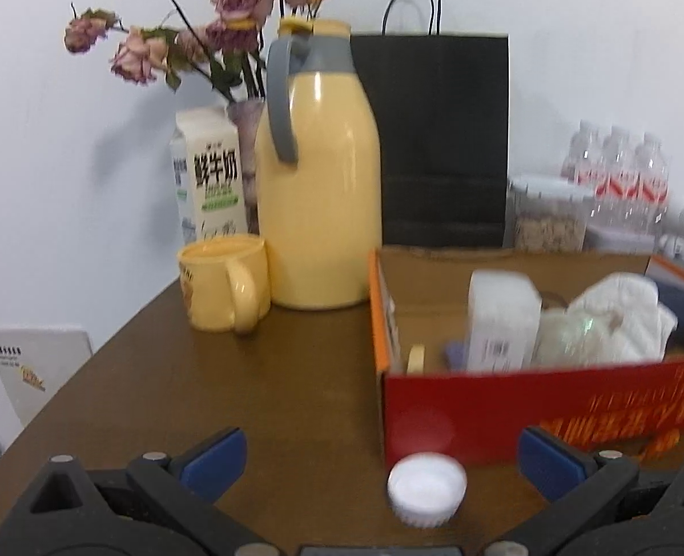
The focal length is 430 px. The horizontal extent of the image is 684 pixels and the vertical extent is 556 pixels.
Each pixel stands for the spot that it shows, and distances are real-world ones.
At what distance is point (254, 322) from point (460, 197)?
0.320 metres

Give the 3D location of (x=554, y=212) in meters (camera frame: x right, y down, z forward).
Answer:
(0.280, -0.093, 0.517)

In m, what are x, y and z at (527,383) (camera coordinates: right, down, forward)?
(0.094, 0.053, 0.198)

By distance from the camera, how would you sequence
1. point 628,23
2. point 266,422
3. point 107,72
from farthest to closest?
point 107,72
point 628,23
point 266,422

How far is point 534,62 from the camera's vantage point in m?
0.568

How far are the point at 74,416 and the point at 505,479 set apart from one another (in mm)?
328

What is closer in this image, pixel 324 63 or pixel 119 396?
pixel 119 396

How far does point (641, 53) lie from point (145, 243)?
0.952m

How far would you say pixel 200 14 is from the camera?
0.594 m

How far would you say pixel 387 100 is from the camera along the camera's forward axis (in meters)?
0.528

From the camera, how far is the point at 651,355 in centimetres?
23.1

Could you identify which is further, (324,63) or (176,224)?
(176,224)

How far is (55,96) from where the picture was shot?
25.95 inches

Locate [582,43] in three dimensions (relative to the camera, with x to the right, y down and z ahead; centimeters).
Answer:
(37.7, -40.1, 54.3)

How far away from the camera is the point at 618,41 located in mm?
528

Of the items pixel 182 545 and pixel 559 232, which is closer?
pixel 182 545

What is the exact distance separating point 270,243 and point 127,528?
407 mm

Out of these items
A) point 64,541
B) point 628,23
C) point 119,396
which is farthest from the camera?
point 628,23

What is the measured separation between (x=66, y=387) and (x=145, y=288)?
0.462 m

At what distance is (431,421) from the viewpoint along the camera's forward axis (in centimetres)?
20.9

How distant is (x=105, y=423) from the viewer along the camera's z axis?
282 millimetres

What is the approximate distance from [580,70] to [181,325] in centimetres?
69.2

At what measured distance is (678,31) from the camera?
1.616 feet
